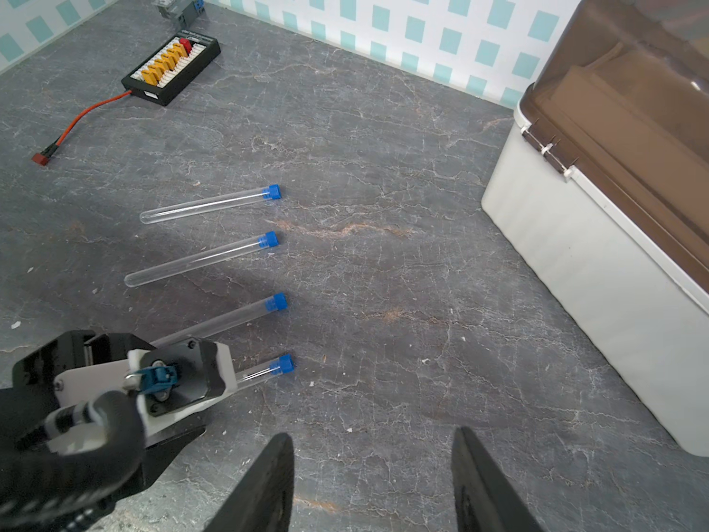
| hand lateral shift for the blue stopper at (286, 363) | 8.3 centimetres left |
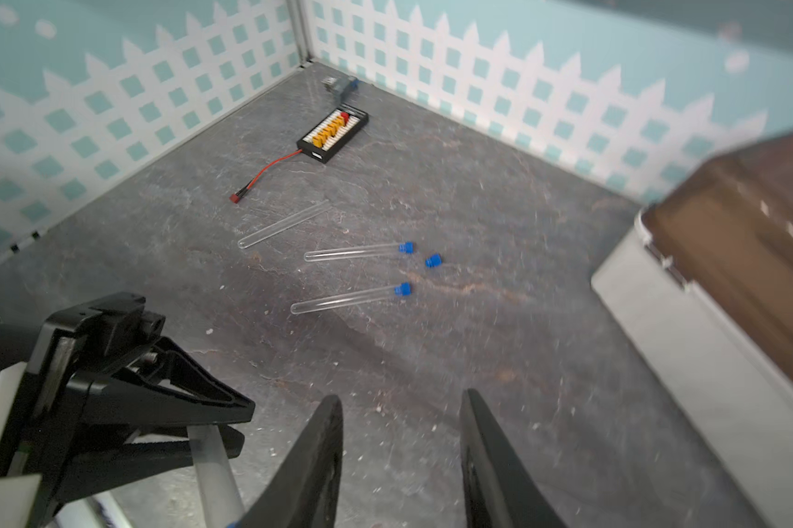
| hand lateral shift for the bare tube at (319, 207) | 13.2 centimetres left |
